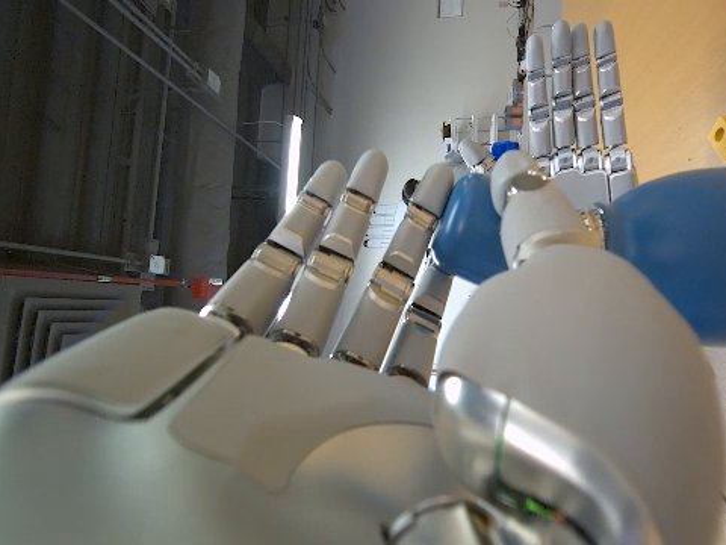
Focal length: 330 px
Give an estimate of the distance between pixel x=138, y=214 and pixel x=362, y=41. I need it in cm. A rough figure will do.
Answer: The distance from pixel x=138, y=214 to pixel x=362, y=41 is 305 cm.
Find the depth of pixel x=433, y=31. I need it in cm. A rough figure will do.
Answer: The distance between the lens and pixel x=433, y=31 is 390 cm.
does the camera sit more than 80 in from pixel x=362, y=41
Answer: Yes.
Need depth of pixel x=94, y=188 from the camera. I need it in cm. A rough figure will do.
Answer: Pixel x=94, y=188 has a depth from the camera of 277 cm.
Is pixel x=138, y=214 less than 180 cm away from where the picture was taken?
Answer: No.
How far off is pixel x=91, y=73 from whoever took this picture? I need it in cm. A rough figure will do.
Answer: The z-distance from the camera to pixel x=91, y=73 is 273 cm.
